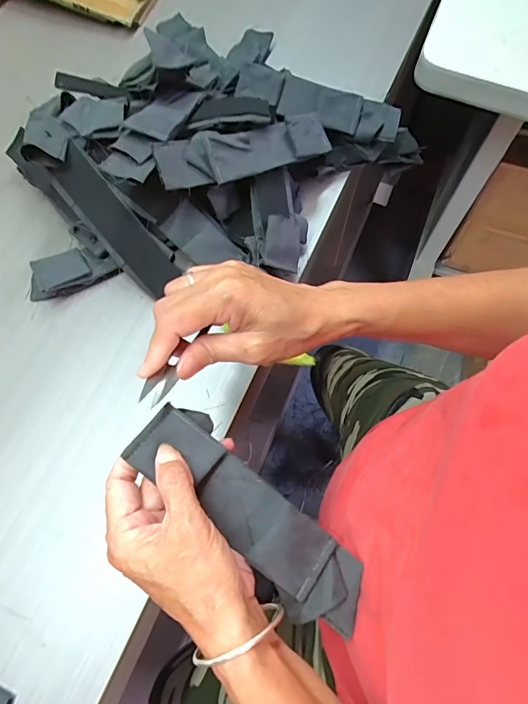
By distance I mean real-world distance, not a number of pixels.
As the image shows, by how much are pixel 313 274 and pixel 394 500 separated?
84.0cm

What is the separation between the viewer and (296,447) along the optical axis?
1.14 meters

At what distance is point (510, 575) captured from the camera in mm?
178

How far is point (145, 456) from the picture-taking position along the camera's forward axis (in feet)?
0.89

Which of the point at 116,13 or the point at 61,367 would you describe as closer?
the point at 61,367

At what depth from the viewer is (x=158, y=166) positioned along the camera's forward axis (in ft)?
1.35

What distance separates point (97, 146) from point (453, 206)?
2.800 feet

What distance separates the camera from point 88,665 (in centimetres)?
34.6

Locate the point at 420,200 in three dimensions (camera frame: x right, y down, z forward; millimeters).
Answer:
(461, -443, 1238)

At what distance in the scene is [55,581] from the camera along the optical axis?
1.230 ft

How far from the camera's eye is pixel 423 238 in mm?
1189

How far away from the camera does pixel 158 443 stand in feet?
0.90

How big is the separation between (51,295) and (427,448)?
0.41 m

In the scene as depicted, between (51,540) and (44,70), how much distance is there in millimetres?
644

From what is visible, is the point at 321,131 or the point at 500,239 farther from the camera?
the point at 500,239

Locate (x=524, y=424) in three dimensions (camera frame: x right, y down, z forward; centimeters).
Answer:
(13.3, 3.7, 21.1)

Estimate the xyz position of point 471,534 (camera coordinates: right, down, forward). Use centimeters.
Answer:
(10.3, 9.1, 20.3)

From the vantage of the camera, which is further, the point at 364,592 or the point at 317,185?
the point at 317,185

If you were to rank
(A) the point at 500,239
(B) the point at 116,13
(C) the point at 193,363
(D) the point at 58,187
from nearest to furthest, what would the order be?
(C) the point at 193,363, (D) the point at 58,187, (B) the point at 116,13, (A) the point at 500,239

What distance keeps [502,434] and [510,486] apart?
0.093ft

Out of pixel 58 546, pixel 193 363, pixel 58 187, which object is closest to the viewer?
pixel 193 363

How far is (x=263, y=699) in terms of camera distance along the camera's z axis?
0.707 feet

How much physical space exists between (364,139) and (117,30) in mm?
406
